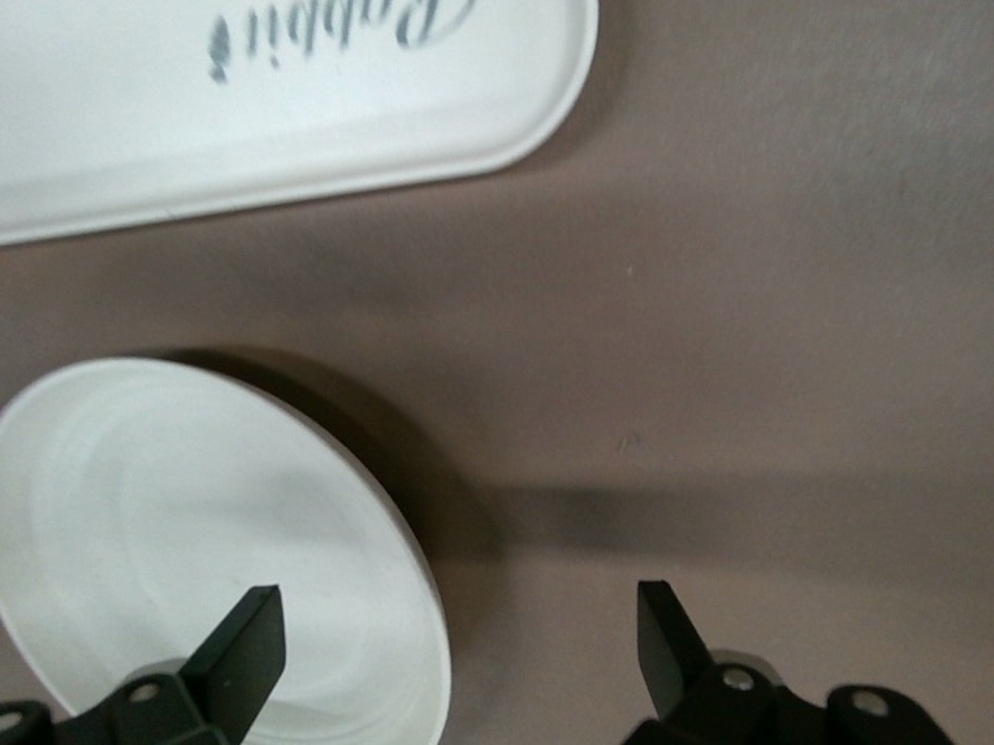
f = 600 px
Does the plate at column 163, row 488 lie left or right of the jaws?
Left.

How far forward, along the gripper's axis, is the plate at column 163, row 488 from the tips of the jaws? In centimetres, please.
7 cm.

